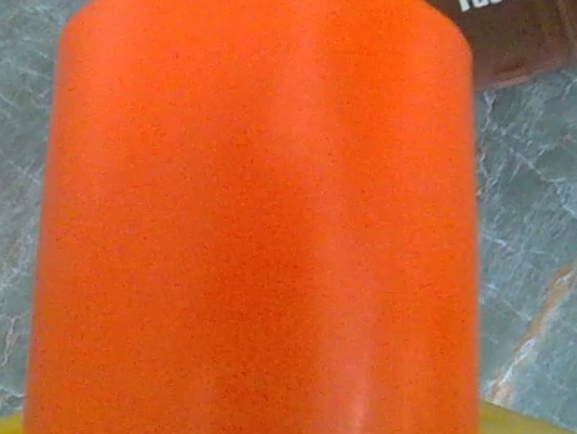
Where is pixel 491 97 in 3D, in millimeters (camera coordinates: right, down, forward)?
(51, -30, 152)

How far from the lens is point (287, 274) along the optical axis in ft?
0.181

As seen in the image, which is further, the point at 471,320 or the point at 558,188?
the point at 558,188

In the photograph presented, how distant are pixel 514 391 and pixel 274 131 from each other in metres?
0.121

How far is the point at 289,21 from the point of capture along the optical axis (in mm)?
57

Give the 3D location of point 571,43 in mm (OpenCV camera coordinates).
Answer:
(61, -38, 131)

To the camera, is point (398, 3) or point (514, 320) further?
point (514, 320)

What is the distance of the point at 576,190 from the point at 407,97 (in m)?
0.111

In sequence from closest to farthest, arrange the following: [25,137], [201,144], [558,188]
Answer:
[201,144], [25,137], [558,188]

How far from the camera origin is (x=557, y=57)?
5.14 inches

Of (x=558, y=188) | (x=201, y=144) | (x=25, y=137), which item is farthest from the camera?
(x=558, y=188)

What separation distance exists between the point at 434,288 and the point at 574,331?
10.9 cm

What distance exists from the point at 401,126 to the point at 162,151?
0.080 feet

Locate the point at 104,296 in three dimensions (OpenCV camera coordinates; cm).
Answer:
(-1.8, 0.8, 5.6)

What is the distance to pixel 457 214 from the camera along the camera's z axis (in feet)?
0.216

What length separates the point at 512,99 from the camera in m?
0.153

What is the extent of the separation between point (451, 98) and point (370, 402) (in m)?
0.034

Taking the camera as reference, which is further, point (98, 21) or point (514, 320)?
point (514, 320)

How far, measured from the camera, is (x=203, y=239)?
0.180 ft

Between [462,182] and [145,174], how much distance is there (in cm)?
3.5

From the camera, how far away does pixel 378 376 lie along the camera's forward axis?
57 mm

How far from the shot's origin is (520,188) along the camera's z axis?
0.152 m

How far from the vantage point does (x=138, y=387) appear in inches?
2.14
